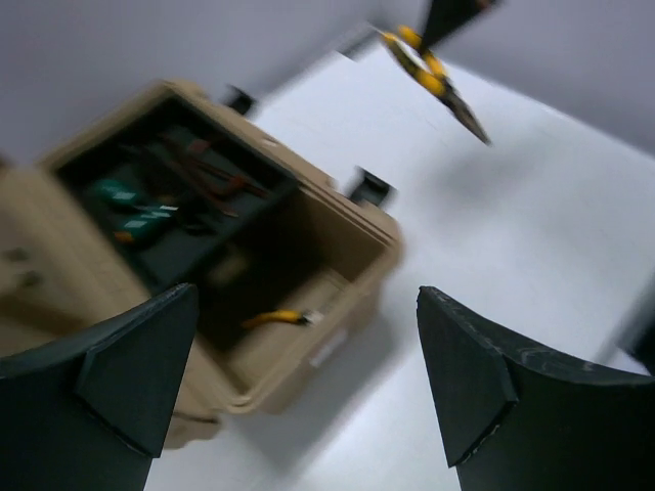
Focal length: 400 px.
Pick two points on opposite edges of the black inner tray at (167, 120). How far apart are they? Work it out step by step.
Real size ~ 19.2 cm
Edge pixels: (108, 238), (233, 136)
Apparent size = sqrt((233 - 108)**2 + (238 - 136)**2) = 161 px
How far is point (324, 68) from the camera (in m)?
0.838
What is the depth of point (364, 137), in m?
0.725
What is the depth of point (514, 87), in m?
0.792
